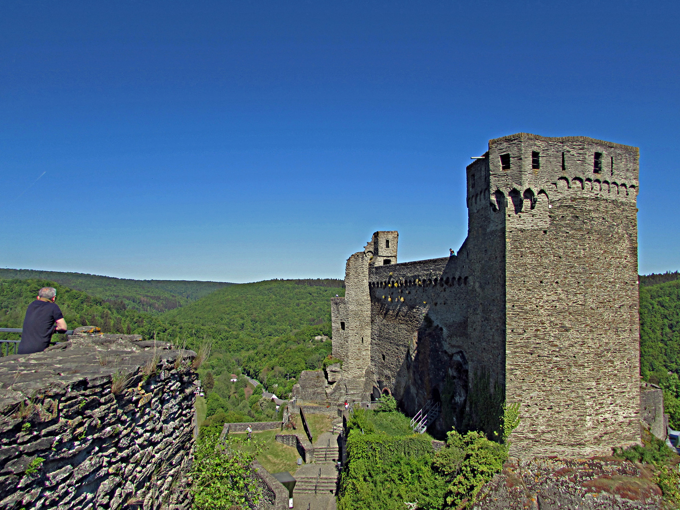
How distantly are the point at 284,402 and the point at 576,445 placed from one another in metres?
37.5

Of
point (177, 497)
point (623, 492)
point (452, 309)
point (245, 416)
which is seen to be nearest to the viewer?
point (177, 497)

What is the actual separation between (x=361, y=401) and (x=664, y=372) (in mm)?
47500

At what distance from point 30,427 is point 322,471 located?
774 inches

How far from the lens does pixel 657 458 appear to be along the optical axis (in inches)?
527

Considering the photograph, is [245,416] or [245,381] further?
[245,381]

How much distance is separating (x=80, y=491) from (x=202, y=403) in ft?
169

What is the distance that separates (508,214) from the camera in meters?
13.9

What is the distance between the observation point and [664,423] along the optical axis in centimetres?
1680

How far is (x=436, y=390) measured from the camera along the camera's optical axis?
19.9 metres

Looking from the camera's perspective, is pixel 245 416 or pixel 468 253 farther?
pixel 245 416

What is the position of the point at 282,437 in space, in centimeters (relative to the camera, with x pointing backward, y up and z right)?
(-2484, -1155, -364)

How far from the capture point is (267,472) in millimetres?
18219

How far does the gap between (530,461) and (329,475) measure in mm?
10735

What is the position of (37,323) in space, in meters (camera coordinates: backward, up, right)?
(-6.00, -1.05, -4.63)

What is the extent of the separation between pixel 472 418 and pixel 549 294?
574 cm

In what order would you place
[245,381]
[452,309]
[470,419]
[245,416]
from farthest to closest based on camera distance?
1. [245,381]
2. [245,416]
3. [452,309]
4. [470,419]

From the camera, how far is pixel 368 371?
27641 millimetres

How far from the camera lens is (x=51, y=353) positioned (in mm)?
5812

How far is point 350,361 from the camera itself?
91.1 feet

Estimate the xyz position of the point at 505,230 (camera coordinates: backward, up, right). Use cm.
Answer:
(-1389, 86, 589)

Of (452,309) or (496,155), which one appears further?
(452,309)

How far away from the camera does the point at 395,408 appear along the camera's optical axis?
77.0 ft
